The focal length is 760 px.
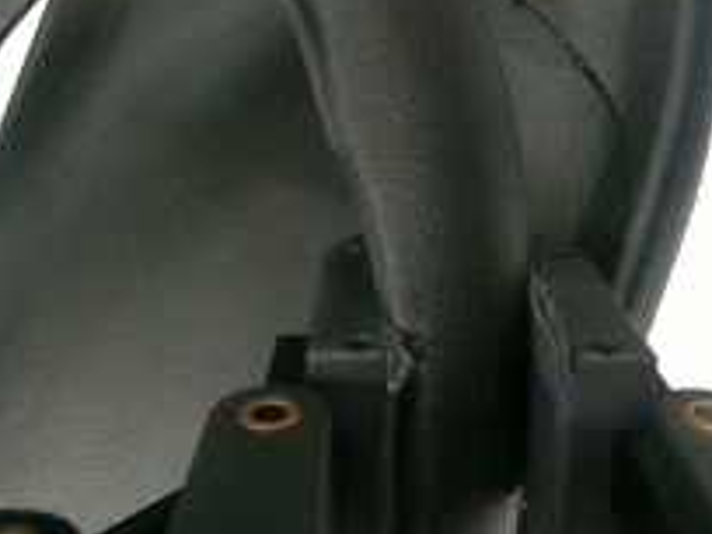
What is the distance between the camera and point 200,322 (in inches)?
6.15

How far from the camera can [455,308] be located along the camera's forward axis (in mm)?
87

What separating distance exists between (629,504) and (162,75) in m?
0.133

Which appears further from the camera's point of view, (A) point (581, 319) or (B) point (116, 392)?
(B) point (116, 392)

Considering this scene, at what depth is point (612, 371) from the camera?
7.5cm

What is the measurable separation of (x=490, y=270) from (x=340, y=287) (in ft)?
0.060

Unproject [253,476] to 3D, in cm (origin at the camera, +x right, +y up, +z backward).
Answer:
(-0.9, -1.8, -6.5)

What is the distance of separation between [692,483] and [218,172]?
0.120m

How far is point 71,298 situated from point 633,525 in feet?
0.426

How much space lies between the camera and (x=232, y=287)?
0.155m

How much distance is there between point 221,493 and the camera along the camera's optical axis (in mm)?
63

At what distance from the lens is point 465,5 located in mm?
87

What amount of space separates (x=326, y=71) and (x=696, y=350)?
0.878 ft

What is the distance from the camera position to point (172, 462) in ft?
0.502

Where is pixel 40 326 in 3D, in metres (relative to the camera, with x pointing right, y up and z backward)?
(-0.069, -0.013, -0.167)

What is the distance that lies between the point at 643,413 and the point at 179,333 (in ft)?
0.345

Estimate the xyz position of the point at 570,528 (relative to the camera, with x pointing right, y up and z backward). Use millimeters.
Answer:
(22, -27, -78)

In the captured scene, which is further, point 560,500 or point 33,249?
point 33,249

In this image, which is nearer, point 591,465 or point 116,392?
point 591,465

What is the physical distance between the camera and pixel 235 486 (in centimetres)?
6.4

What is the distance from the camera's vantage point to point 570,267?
9.5 cm
